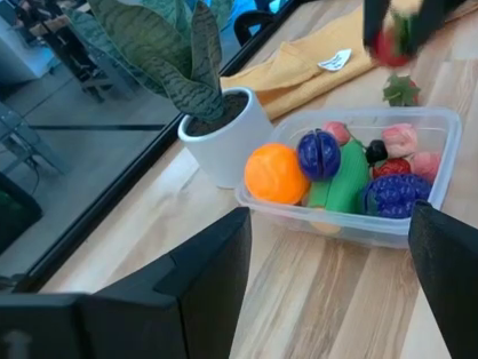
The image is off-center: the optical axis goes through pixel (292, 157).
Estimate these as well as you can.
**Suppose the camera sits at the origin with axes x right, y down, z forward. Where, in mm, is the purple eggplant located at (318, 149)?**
(19, -6, 279)

